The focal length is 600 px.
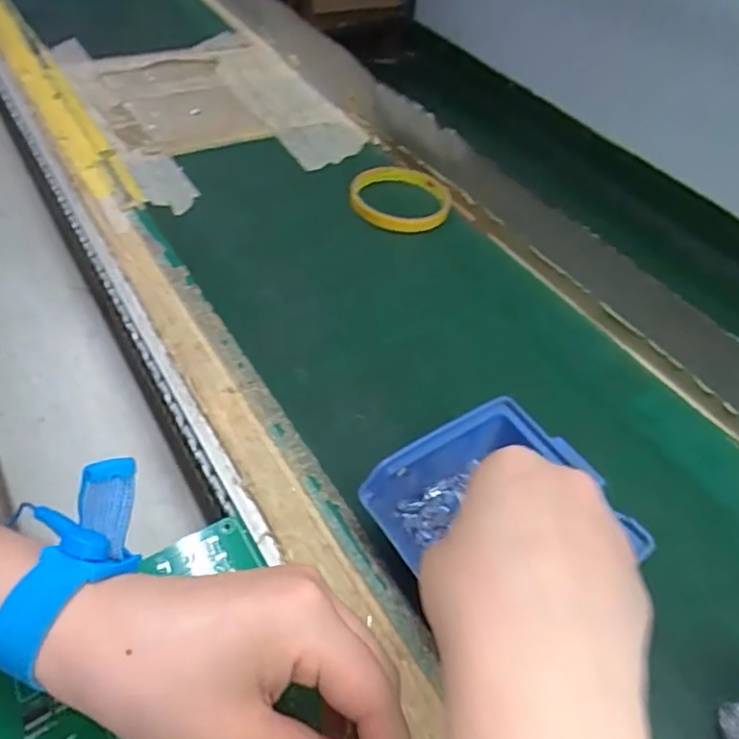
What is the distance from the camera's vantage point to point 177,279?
1.340 feet

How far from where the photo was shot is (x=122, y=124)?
552mm

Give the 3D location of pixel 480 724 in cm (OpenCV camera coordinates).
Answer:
(2.7, 8.4, 14.4)

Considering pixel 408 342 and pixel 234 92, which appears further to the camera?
pixel 234 92

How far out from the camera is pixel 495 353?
40.7 cm

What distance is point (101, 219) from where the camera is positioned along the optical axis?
1.490 ft

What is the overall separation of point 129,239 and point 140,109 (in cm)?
21.1

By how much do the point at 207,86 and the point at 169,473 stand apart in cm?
40.2

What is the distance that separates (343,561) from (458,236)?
0.287m

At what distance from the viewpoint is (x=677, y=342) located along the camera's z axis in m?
0.379

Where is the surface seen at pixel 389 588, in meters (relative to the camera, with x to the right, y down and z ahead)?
(0.009, 0.103, 0.283)

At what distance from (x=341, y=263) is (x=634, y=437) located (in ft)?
0.784

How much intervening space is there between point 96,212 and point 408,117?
261 millimetres

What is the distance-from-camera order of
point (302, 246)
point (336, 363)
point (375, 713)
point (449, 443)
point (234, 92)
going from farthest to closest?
point (234, 92) → point (302, 246) → point (336, 363) → point (449, 443) → point (375, 713)

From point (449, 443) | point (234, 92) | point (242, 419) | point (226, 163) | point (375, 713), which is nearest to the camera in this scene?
point (375, 713)

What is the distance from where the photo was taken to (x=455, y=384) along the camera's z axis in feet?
1.268

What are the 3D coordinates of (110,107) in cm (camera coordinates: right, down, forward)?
(-24.9, -25.3, 57.2)

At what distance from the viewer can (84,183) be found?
1.563ft

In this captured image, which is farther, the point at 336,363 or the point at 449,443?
the point at 336,363

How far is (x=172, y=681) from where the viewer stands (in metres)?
0.191

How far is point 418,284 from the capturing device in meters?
0.450

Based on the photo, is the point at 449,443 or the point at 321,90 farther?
the point at 321,90

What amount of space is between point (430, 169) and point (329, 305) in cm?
18.1
